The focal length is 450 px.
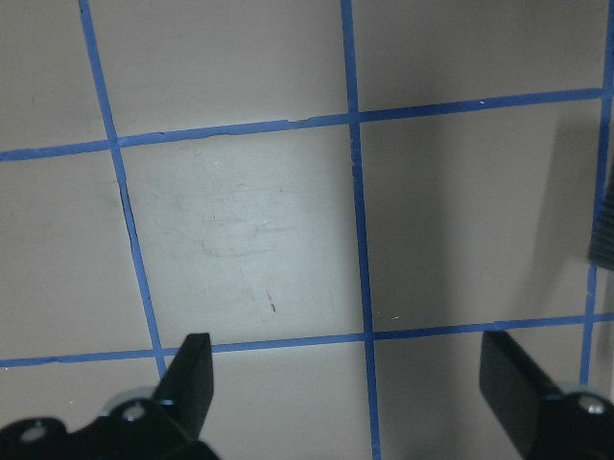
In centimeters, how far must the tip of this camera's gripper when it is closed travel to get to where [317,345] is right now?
35.5

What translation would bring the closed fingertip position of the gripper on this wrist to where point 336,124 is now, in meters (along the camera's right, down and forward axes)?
(0.009, -0.140, 0.277)

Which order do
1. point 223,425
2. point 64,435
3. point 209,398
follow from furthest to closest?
1. point 223,425
2. point 209,398
3. point 64,435

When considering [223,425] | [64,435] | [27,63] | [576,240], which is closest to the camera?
[64,435]

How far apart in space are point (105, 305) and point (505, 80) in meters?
0.472

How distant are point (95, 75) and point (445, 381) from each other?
1.602ft

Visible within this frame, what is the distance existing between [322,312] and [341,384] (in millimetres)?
93

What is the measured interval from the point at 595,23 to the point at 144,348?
56.1 centimetres

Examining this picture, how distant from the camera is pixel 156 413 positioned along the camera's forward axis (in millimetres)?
98

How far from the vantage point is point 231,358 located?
0.508 meters

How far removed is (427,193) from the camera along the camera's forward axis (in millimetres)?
453

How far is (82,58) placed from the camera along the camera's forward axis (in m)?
0.423

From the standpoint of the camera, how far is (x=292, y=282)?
481mm

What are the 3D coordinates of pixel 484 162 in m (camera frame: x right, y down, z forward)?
(0.168, -0.066, 0.444)

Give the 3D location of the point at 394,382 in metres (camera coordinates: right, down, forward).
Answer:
(0.091, 0.176, 0.513)

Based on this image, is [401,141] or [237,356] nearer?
[401,141]

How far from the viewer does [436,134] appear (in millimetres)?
437

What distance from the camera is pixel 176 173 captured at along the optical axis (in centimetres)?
45.2

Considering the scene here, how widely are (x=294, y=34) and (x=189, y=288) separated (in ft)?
0.921

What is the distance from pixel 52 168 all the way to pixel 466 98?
415mm

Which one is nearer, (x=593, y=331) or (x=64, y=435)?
(x=64, y=435)

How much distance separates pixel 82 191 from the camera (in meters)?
0.458

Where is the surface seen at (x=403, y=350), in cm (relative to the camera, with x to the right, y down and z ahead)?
(9.9, 13.6, 50.1)

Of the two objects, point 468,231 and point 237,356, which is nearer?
point 468,231

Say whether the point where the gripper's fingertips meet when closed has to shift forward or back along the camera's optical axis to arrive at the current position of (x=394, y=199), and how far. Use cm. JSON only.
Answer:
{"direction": "forward", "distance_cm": 29.6}

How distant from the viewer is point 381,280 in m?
0.479

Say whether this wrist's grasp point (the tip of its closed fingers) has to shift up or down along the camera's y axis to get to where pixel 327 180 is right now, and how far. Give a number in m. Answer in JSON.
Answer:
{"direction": "up", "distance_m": 0.087}
